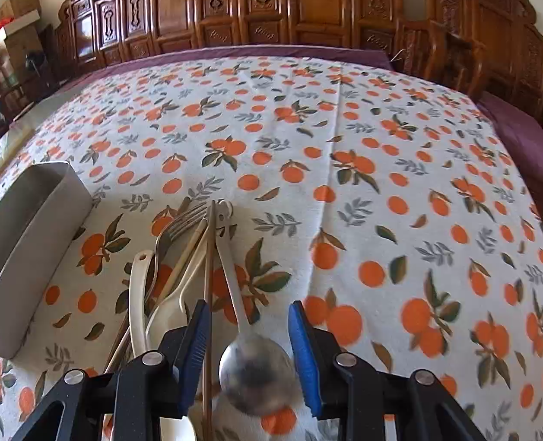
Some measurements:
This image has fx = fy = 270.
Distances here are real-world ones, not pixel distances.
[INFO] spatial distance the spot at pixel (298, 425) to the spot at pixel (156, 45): 1569 millimetres
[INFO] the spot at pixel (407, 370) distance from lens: 136 millimetres
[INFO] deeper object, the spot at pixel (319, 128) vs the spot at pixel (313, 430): The spot at pixel (319, 128)
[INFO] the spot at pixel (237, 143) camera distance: 290 millimetres
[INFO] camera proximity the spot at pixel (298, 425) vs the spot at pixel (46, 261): The spot at pixel (298, 425)
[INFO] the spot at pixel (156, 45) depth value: 1095 millimetres
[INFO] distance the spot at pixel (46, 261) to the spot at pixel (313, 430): 260 millimetres
